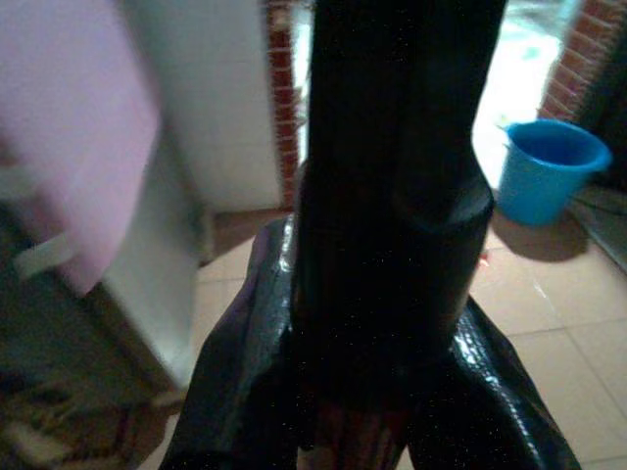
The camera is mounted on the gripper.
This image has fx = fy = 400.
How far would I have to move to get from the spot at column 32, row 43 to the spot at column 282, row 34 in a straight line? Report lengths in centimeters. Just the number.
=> 60.4
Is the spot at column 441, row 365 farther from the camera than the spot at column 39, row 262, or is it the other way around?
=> spot at column 39, row 262
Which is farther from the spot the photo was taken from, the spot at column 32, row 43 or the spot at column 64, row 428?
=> spot at column 64, row 428
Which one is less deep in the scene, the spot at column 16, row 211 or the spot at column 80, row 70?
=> spot at column 16, row 211
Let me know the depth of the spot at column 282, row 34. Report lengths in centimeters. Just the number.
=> 93.8
